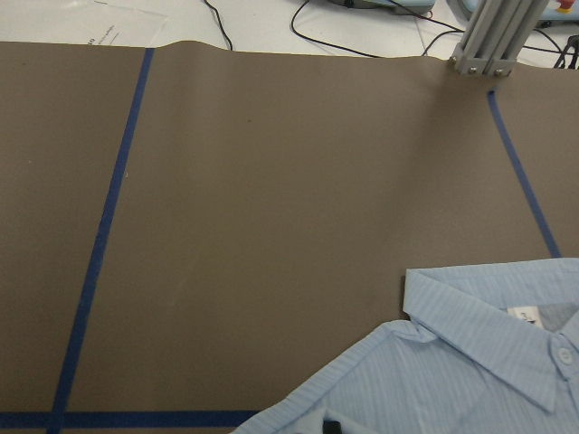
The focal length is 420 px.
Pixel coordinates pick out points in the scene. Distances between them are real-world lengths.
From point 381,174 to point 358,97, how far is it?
114 millimetres

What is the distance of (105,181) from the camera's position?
0.388m

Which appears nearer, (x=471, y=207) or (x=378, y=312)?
(x=378, y=312)

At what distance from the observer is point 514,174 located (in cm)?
42.6

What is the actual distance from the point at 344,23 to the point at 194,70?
0.373 metres

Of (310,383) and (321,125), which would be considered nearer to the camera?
(310,383)

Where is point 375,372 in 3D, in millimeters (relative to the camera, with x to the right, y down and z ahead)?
(63, 111, 307)

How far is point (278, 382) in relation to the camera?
30.0 cm

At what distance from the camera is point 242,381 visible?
30.0 cm

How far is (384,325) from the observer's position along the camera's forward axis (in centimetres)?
32.8

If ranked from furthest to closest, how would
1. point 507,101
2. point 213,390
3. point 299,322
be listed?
point 507,101 → point 299,322 → point 213,390

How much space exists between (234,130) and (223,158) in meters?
0.040

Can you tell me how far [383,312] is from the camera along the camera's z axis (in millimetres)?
336

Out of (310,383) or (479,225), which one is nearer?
(310,383)

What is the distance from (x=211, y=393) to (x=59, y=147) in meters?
0.279

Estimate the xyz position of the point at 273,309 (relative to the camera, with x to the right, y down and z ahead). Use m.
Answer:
(-0.013, 0.071, 0.331)

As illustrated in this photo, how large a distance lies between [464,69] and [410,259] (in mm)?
270

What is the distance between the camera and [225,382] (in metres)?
0.298

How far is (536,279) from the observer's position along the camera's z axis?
14.13 inches

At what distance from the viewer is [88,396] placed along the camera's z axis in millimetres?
287

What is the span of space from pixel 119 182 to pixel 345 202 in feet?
0.687

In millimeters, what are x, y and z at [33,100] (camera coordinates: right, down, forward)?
(-268, -124, 439)

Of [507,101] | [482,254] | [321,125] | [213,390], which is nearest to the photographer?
[213,390]
